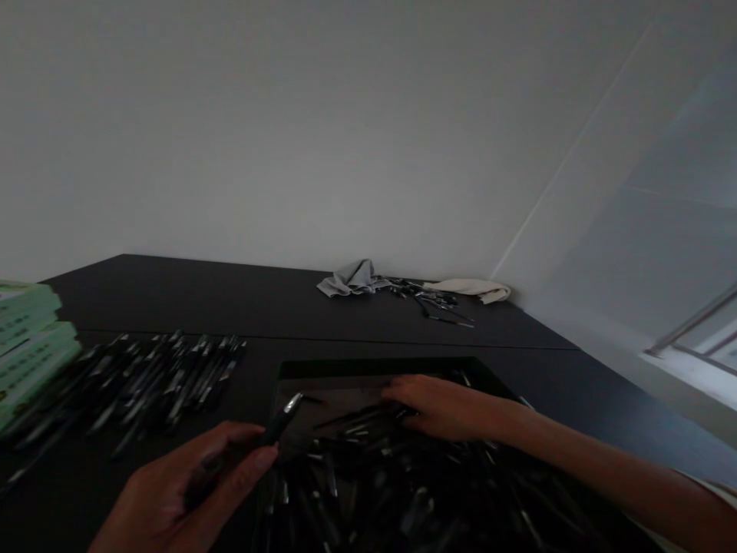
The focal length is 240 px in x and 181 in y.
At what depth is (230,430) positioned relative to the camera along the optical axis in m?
0.156

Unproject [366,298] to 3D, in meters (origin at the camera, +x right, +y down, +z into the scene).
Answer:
(-0.006, 0.082, 0.669)

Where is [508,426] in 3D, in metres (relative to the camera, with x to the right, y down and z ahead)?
(0.121, 0.171, 0.213)

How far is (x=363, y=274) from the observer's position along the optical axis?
730mm

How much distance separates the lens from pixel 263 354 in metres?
0.403

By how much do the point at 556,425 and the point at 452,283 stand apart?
2.254 feet

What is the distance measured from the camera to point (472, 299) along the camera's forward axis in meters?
0.806

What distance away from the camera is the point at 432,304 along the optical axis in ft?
2.278

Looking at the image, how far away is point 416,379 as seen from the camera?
27.8 centimetres

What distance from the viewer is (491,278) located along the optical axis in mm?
951

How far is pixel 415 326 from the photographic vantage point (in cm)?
58.6

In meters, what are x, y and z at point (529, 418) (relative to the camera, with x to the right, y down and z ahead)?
(0.141, 0.165, 0.217)

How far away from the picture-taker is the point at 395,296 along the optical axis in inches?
27.90
